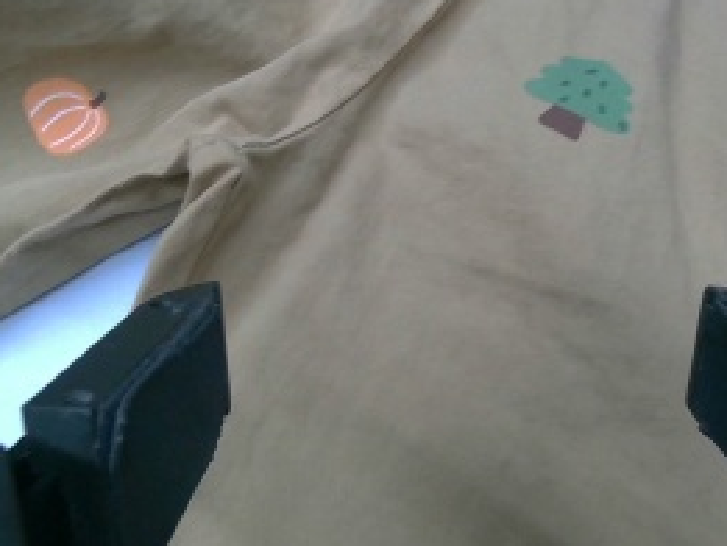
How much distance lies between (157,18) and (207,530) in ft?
0.515

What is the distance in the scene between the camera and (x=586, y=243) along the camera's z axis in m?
0.157

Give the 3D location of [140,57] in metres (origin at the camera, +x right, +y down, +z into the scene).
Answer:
(-0.072, -0.070, 0.204)

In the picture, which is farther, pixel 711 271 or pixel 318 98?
pixel 318 98

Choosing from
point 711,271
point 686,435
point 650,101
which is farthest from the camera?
point 650,101

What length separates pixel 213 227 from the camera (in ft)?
0.539

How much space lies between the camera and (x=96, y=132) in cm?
19.5

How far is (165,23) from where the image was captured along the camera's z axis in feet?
0.662

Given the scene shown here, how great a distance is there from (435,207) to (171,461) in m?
0.112

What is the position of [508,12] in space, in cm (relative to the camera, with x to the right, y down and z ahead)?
(4.9, -8.8, 20.1)

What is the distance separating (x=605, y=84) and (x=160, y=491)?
17.0 centimetres

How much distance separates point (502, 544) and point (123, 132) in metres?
0.160

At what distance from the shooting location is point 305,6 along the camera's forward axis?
207 mm

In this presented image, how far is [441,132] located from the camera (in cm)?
17.9

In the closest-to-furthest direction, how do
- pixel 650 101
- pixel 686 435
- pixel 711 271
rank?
pixel 686 435, pixel 711 271, pixel 650 101

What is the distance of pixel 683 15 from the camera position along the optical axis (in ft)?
0.653

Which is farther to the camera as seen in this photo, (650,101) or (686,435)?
(650,101)

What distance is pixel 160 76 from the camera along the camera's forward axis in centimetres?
20.1

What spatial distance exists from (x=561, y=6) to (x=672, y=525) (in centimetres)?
16.3

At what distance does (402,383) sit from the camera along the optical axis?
146 mm

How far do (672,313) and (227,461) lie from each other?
4.52 inches

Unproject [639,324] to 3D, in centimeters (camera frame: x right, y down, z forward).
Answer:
(6.9, 1.3, 14.6)

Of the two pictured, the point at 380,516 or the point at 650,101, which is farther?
the point at 650,101
